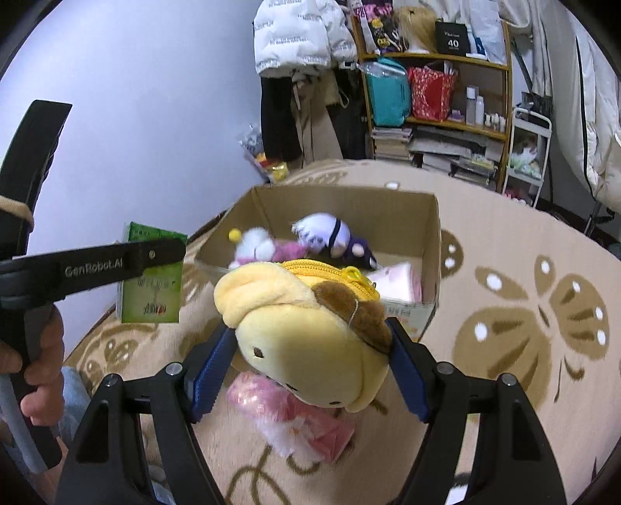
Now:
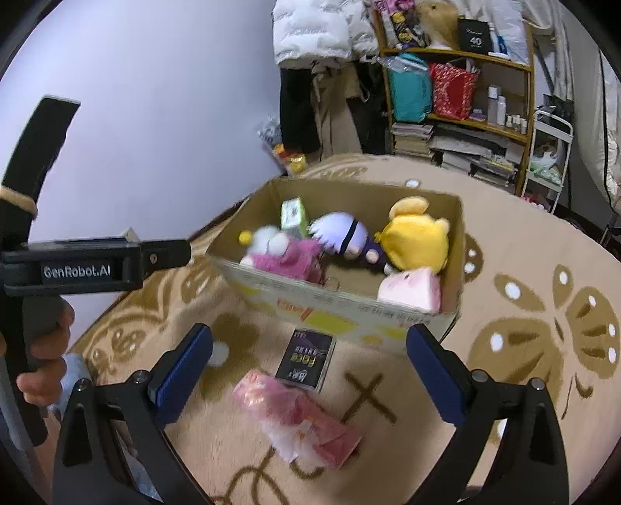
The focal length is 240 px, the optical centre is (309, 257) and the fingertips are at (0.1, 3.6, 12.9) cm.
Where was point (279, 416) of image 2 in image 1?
[273, 413]
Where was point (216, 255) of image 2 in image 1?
[204, 262]
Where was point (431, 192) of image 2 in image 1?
[407, 192]
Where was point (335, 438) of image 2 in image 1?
[328, 432]
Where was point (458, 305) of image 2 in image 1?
[437, 296]
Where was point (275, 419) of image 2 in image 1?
[269, 416]
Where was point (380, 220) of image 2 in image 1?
[361, 220]
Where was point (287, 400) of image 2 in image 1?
[279, 398]
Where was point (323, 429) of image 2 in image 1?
[316, 423]
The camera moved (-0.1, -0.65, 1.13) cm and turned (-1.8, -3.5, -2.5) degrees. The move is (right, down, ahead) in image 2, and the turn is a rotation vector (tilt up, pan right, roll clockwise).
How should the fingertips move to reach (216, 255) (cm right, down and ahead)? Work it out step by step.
In image 1: (204, 262)
Lens distortion: small
Without the rotation = (204, 262) rotated by (1.8, 3.5, 2.5) degrees = (221, 250)
Parallax in x = 221 - 216 = 5 px, too small to triangulate
Depth by eye: about 24.4 cm
Right of the camera: about -10.0 cm
Down from the camera: about -0.2 cm
Offset = (right, down, depth) - fingertips = (-10.0, -0.2, 24.4) - (0.1, 3.6, 12.9) = (-10.1, -3.8, 11.5) cm
Is that point where the fingertips would close? no
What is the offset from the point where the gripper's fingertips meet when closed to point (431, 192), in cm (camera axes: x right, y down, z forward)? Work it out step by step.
In image 1: (407, 192)
Lens distortion: too large to triangulate
Depth by eye: about 22.2 cm
Right of the camera: about 12.7 cm
Down from the camera: about -6.8 cm
Offset = (right, down, depth) - fingertips = (12.7, -6.8, 22.2) - (0.1, 3.6, 12.9) = (12.6, -10.4, 9.3) cm
Is that point where the fingertips would close? no
